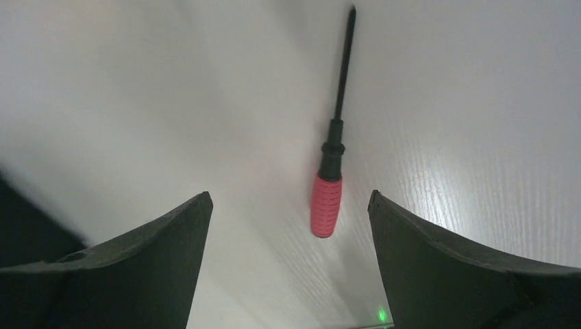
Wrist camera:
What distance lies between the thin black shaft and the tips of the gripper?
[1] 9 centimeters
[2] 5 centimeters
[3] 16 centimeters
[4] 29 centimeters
1
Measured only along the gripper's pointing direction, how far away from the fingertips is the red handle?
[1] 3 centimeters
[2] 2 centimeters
1
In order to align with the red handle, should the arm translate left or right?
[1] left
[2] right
2
